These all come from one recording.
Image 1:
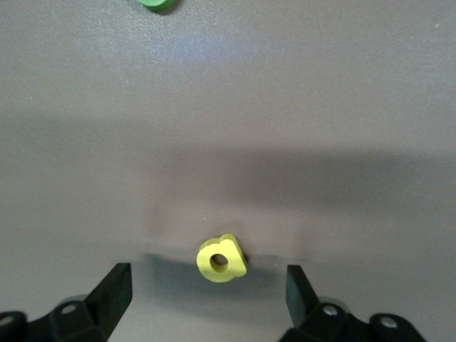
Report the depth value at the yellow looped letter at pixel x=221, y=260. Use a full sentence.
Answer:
The camera sees the yellow looped letter at pixel x=221, y=260 at a depth of 0.158 m.
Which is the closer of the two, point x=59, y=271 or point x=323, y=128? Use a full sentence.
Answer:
Of point x=323, y=128 and point x=59, y=271, the one nearer the lens is point x=323, y=128.
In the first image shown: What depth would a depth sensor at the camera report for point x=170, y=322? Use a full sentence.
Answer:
Point x=170, y=322 is at a depth of 0.173 m.
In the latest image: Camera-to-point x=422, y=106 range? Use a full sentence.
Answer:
The estimated depth of point x=422, y=106 from the camera is 0.130 m.
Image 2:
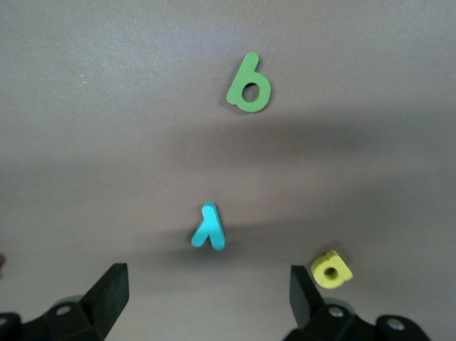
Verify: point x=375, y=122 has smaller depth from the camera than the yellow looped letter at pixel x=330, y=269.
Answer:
Yes
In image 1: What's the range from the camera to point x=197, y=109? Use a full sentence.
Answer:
Point x=197, y=109 lies at roughly 0.140 m from the camera.
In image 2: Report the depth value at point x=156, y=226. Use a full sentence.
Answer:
Along the camera's viewing axis, point x=156, y=226 is 0.201 m out.
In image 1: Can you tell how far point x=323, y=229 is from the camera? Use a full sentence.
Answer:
The estimated depth of point x=323, y=229 from the camera is 0.149 m.
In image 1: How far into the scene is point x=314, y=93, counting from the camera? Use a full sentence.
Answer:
The range from the camera to point x=314, y=93 is 0.133 m.
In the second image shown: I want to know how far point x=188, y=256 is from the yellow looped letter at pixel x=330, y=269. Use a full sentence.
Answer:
Point x=188, y=256 and the yellow looped letter at pixel x=330, y=269 are 0.108 m apart.
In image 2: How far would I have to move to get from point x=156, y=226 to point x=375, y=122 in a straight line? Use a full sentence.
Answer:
The distance separating point x=156, y=226 and point x=375, y=122 is roughly 0.167 m.
